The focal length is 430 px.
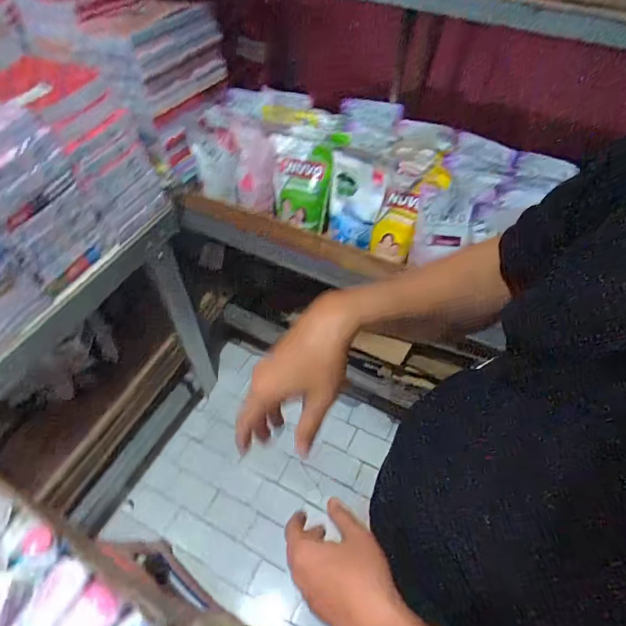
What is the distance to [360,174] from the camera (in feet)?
2.641

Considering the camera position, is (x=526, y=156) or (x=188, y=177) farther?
(x=188, y=177)

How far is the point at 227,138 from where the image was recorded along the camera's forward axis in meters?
0.885

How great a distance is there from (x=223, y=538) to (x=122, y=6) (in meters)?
1.398

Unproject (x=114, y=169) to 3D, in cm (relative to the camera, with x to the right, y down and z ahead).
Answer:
(-40.1, -28.9, 87.2)

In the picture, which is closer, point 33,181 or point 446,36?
point 33,181

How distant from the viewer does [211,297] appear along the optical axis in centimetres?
143.8

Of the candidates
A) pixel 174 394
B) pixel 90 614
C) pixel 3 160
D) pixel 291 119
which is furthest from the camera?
pixel 174 394

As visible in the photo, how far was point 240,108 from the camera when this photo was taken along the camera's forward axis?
1044 millimetres

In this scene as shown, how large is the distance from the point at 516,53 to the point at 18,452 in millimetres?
1550

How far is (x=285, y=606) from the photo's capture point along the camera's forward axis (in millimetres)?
1180

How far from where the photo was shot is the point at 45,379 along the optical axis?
3.485 ft

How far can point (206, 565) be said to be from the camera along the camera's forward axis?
4.059 feet

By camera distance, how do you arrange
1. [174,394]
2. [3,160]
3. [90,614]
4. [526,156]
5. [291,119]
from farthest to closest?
[174,394], [291,119], [526,156], [3,160], [90,614]

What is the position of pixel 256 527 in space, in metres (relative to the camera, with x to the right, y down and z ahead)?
(-0.168, 0.643, 1.289)

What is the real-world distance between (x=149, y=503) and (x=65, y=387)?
1.554 ft

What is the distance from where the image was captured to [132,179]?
0.918 m

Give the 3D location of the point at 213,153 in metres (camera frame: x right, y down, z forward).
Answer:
(-0.212, -0.340, 0.918)

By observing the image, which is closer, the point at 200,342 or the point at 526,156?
the point at 526,156

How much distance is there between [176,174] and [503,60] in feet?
2.738

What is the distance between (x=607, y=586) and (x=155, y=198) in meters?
1.018

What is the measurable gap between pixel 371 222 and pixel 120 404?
2.928ft

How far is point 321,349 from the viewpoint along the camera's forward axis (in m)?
0.377
